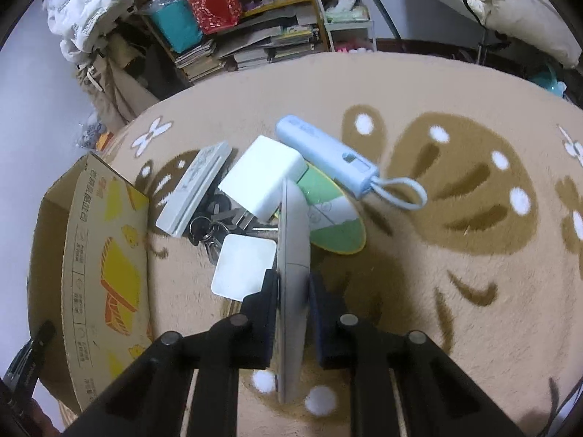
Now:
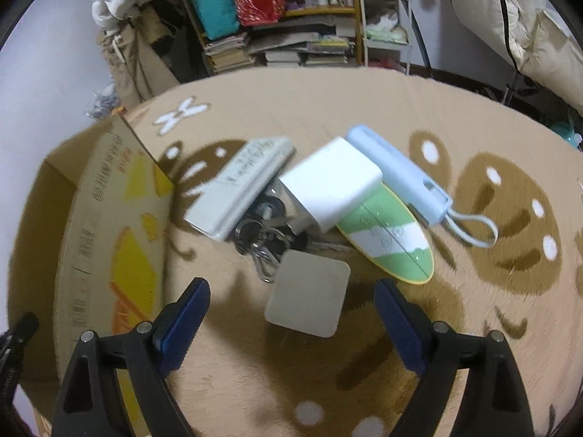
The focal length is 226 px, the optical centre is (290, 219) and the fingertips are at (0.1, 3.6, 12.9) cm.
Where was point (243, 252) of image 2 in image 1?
[198, 243]
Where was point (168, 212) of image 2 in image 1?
[145, 222]
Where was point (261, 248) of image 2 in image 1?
[211, 238]
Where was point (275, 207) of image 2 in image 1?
[222, 203]
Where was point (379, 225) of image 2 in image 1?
[308, 203]
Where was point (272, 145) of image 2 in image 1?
[213, 151]
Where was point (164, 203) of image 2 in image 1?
[141, 215]
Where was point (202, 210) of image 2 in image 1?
[164, 215]
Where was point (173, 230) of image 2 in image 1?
[151, 236]
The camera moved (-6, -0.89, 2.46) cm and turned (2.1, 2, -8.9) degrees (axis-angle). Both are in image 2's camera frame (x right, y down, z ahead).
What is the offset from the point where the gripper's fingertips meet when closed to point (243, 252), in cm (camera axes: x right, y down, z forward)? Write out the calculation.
In image 1: (198, 243)
Lens distortion: too large to triangulate
Depth ~ 16.6 cm
Right of the camera = (x - centre x) * depth / focal length = (243 - 290) * 16.6 / 226 = -3.5 cm
Down from the camera = (y - centre y) * depth / focal length = (252 - 219) * 16.6 / 226 = 2.4 cm
Offset = (right, down, depth) - fingertips = (-3.5, 2.4, 16.6) - (0.1, 3.6, 12.9) = (-3.6, -1.2, 3.7) cm
Between the fingers? no
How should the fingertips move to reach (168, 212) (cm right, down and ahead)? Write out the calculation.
In image 1: (145, 222)
Lens distortion: too large to triangulate
Depth ~ 20.3 cm
Right of the camera ~ -12.3 cm
Down from the camera ~ -0.7 cm
Offset = (right, down, depth) - fingertips = (-12.3, -0.7, 20.3) - (0.1, 3.6, 12.9) = (-12.4, -4.3, 7.4) cm
Between the fingers? no
